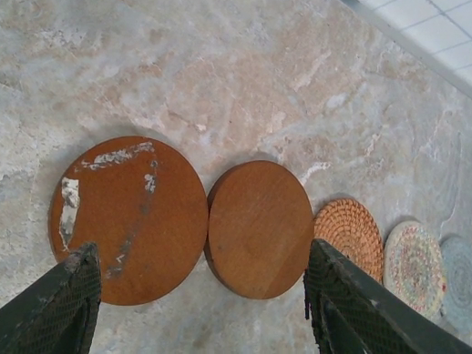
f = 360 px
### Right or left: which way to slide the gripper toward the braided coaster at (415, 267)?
right

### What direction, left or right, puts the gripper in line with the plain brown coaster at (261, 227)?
right

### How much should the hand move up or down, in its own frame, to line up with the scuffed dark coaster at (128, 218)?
down by 8 cm

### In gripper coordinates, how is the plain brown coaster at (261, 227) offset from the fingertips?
right by 5 cm, down by 12 cm, forward by 15 cm

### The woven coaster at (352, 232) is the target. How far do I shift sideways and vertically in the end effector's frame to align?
right by 15 cm, down by 17 cm

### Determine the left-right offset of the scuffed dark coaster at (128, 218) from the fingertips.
left by 5 cm

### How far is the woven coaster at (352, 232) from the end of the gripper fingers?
about 30 cm

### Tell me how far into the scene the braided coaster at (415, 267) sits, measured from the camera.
about 38 cm

